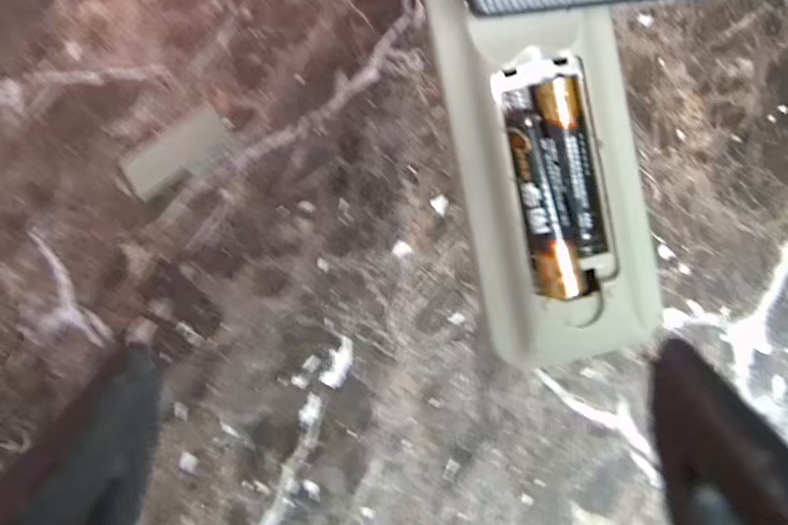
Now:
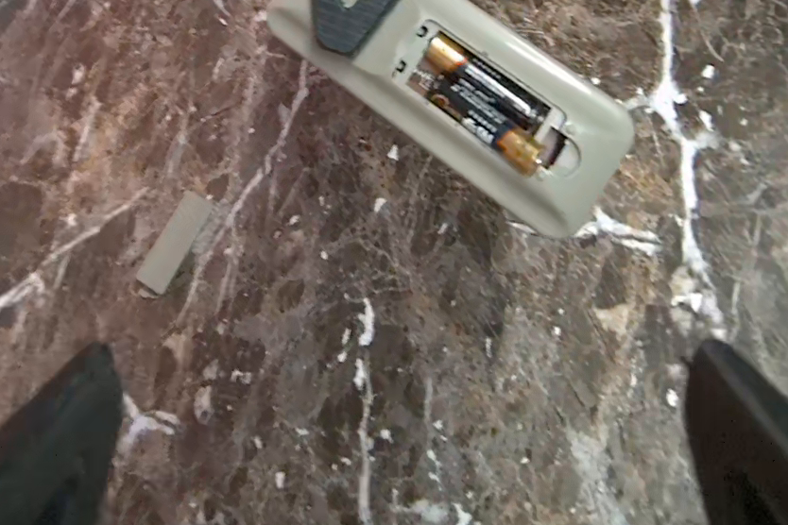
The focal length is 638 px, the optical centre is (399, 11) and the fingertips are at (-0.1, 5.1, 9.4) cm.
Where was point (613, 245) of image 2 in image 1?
[621, 453]
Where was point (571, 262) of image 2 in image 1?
[571, 440]
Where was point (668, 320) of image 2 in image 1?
out of view
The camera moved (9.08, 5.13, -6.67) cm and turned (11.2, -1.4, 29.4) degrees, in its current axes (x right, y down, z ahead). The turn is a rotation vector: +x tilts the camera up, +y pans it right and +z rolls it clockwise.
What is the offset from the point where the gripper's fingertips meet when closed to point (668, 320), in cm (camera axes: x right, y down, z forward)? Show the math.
Same point in image 1: out of view, so can't triangulate
Depth ≈ 28.9 cm
Right of the camera ≈ 12.3 cm
Down from the camera ≈ 13.1 cm
From the fingertips = (right, down, depth) − fingertips = (12.3, 13.1, 28.9) − (-0.1, 5.1, 9.4) = (12.4, 8.0, 19.5) cm
Between the fingers? no
